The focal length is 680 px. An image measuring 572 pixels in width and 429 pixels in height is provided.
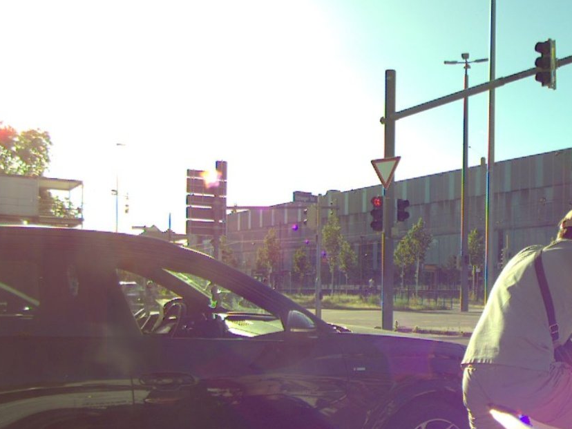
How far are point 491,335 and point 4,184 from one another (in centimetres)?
4897

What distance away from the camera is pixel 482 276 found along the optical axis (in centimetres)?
252

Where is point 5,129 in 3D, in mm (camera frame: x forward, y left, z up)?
(66643, 25619, 7326)

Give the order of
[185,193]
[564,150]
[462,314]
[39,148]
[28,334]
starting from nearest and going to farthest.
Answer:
[462,314] < [28,334] < [185,193] < [39,148] < [564,150]

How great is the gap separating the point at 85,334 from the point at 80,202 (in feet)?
158

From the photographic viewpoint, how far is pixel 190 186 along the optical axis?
33.5 m

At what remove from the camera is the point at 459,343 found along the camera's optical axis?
8.27 ft

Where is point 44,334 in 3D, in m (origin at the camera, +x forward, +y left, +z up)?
(3.02, 1.03, -0.50)

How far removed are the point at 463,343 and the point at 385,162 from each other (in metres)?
13.9

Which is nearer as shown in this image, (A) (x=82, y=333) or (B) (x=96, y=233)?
(A) (x=82, y=333)

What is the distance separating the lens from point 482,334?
245 centimetres

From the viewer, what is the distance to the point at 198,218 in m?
33.5

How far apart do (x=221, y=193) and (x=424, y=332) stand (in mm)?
30125

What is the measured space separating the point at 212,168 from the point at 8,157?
47.4 meters

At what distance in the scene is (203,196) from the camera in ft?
110

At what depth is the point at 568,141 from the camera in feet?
250

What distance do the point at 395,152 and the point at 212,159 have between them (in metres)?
19.1

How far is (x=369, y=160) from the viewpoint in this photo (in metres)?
16.5

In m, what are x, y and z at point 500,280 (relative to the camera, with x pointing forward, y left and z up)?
(2.54, -0.83, -0.24)

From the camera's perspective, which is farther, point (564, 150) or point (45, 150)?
point (564, 150)

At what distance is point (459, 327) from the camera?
99.3 inches

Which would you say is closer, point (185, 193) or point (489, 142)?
point (489, 142)

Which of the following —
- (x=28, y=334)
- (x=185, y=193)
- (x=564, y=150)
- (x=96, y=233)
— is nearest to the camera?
(x=28, y=334)
